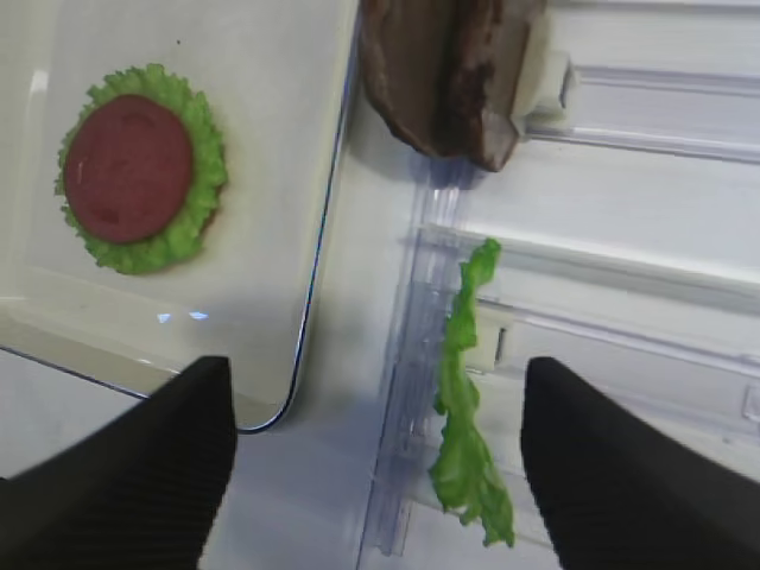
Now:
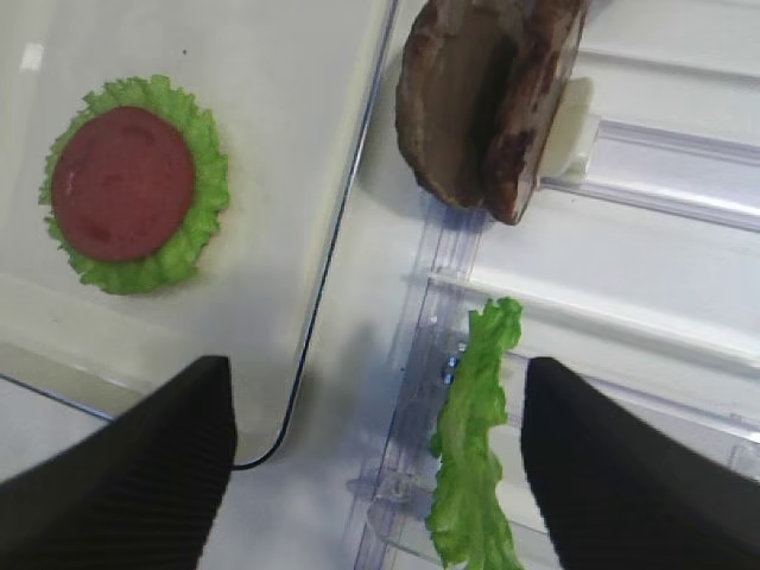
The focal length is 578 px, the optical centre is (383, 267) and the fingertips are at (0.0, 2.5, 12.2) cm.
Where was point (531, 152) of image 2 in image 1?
[493, 88]
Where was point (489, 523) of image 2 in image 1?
[484, 469]
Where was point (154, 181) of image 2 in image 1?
[156, 163]
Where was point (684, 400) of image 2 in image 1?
[692, 343]
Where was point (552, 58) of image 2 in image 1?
out of view
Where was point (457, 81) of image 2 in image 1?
[418, 28]
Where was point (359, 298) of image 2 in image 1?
[359, 267]
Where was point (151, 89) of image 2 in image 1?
[147, 77]
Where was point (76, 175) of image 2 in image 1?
[85, 164]
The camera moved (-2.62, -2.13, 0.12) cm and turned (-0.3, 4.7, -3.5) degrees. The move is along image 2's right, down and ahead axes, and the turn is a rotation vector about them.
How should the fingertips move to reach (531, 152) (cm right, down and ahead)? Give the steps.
Match in image 1: (493, 88)
Lens distortion: small
With the camera's turn undone = (493, 88) rotated by (0.3, -4.7, 3.5) degrees = (455, 93)
Parallax in x = 455 - 531 = -76 px
Pixels from centre = 455 - 383 = 72 px
Depth = (focal length * move right - pixels from centre * move ahead) / parallax = (578 * (-2.62) - 72 * 0.12) / (-76) = (-1514.36 - 8.64) / (-76) = -1523 / (-76) = 20.0 cm
Right of the camera = (x - centre x) * depth / focal length = (531 - 383) * 20.0 / 578 = 5.1 cm
Down from the camera = (y - centre y) * depth / focal length = (152 - 267) * 20.0 / 578 = -4.0 cm
Offset = (right, down, depth) - fingertips = (5.1, -4.0, 20.0) - (0.0, 2.5, 12.2) = (5.1, -6.5, 7.8) cm
Between the fingers? no
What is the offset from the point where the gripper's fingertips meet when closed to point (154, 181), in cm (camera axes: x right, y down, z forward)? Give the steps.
Match in image 1: (156, 163)
Lens distortion: small
With the camera's turn undone = (156, 163) rotated by (0.3, -4.7, 3.5) degrees = (106, 140)
Parallax in x = 106 - 154 = -48 px
Pixels from centre = 106 - 383 = -277 px
Depth = (focal length * move right - pixels from centre * move ahead) / parallax = (578 * (-2.62) - (-277) * 0.12) / (-48) = (-1514.36 - (-33.24)) / (-48) = -1481.12 / (-48) = 30.9 cm
Right of the camera = (x - centre x) * depth / focal length = (154 - 383) * 30.9 / 578 = -12.2 cm
Down from the camera = (y - centre y) * depth / focal length = (181 - 267) * 30.9 / 578 = -4.6 cm
Offset = (right, down, depth) - fingertips = (-12.2, -4.6, 30.9) - (0.0, 2.5, 12.2) = (-12.2, -7.1, 18.7) cm
Between the fingers? no
